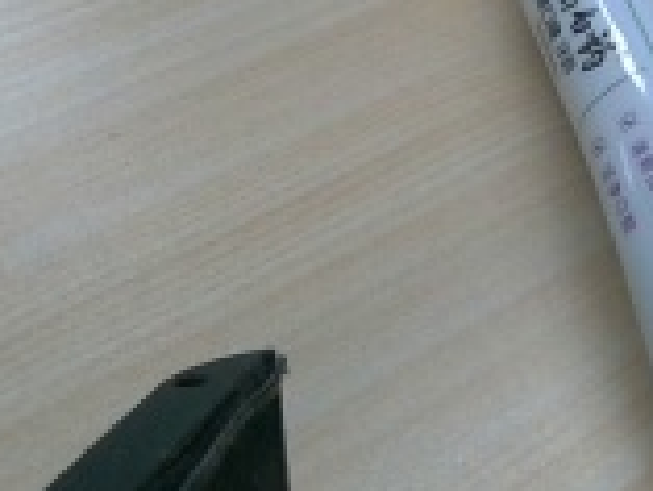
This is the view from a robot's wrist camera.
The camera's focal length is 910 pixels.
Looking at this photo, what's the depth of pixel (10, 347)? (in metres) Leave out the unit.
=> 0.163
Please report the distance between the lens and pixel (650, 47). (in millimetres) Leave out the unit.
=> 152
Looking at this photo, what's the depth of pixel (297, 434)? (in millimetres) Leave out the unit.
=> 146
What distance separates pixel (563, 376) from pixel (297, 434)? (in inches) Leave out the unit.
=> 1.7
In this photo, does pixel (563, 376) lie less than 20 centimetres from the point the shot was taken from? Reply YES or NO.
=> YES
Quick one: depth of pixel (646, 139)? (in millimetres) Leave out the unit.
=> 142
